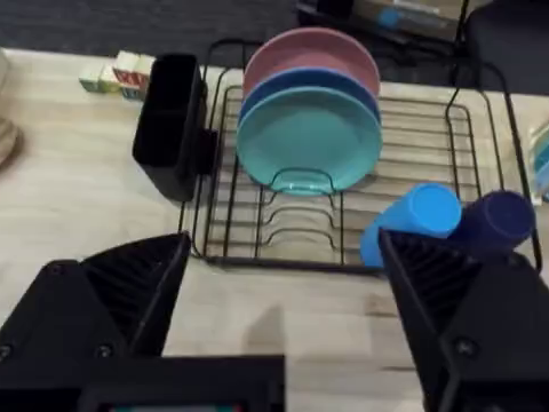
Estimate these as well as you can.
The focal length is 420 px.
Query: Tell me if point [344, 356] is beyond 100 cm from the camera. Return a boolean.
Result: False
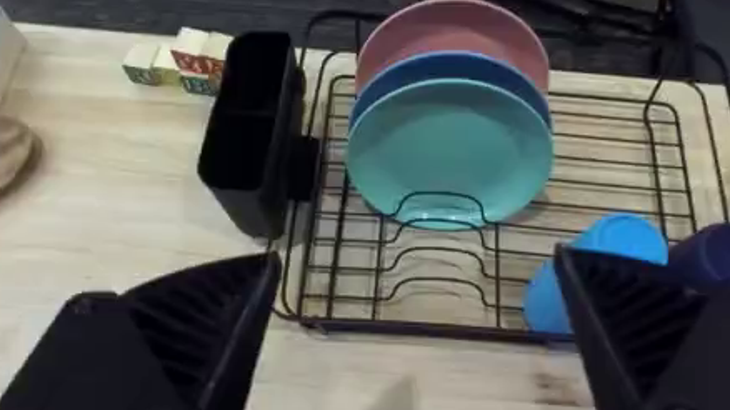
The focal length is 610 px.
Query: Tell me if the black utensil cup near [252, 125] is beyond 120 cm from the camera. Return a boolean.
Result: False
